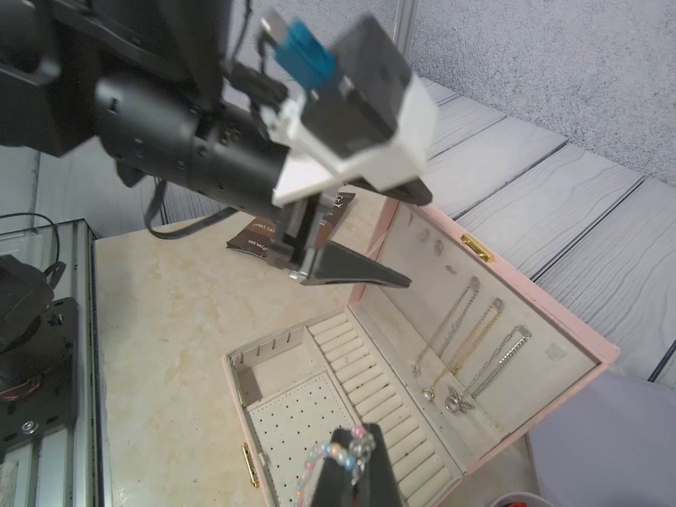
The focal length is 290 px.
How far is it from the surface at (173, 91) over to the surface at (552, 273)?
24.2 inches
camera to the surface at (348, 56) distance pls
3.8 inches
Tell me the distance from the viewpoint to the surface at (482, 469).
12.8 inches
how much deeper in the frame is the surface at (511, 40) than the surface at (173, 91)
13.7 inches
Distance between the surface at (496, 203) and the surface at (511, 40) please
10.3 inches
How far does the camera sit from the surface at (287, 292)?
19.5 inches
